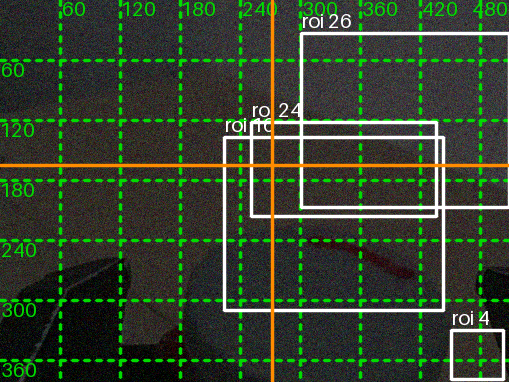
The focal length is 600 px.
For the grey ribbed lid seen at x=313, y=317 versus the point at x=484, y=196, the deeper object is the point at x=484, y=196.
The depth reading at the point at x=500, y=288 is 9.1 cm.
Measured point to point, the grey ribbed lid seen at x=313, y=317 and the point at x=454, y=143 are 59.0 cm apart.
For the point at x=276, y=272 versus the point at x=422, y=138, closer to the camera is the point at x=276, y=272.
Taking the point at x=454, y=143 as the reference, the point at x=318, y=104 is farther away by 10.2 cm.
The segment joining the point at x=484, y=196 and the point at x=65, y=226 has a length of 38.1 cm.
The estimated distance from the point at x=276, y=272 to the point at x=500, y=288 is 3.5 cm.
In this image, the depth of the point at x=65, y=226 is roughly 43.4 cm.
